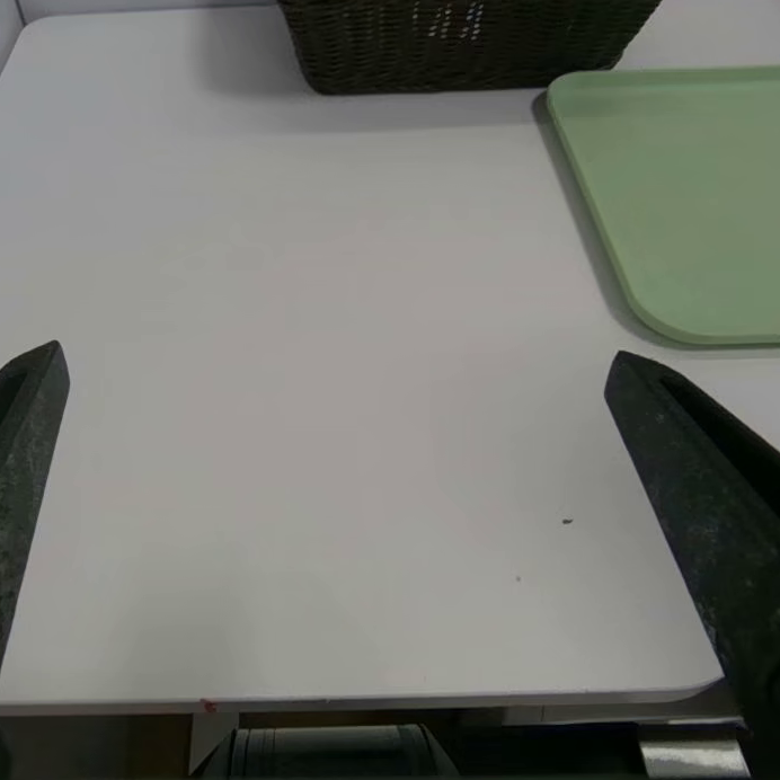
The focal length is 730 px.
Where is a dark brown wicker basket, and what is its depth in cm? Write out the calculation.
Location: (392, 36)
Edges: (292, 37), (632, 37)
Span in the image = 632 − 292 = 340 px
Actual span ≈ 24.1 cm
Distance from the camera = focal length × actual span / span in the image = 730 × 24.1 / 340 = 51.7 cm
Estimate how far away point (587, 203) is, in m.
0.451
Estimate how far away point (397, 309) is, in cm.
40.8
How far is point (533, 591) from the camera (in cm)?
30.2
